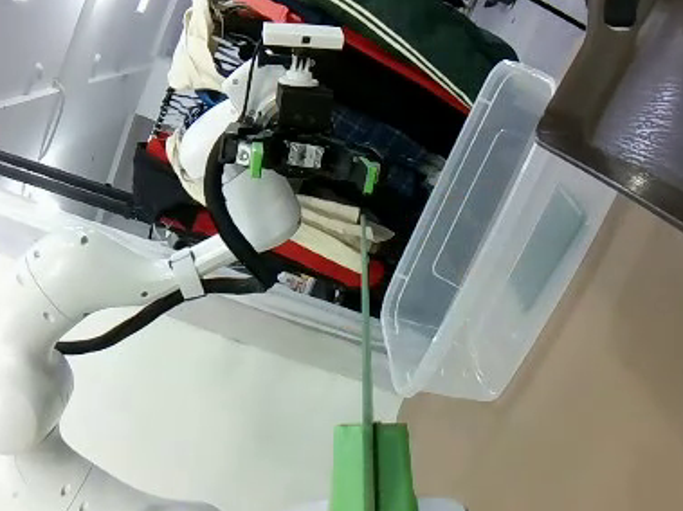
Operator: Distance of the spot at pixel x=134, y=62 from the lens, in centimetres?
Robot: 533.2 centimetres
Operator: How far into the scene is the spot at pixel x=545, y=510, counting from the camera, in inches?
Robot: 18.9 inches
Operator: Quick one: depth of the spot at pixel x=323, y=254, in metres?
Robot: 1.922 metres
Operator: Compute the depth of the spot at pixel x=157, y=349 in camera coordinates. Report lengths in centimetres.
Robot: 186.2 centimetres
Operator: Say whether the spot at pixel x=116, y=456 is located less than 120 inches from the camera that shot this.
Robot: yes
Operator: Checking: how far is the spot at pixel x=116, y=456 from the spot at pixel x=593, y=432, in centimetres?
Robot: 185.7 centimetres
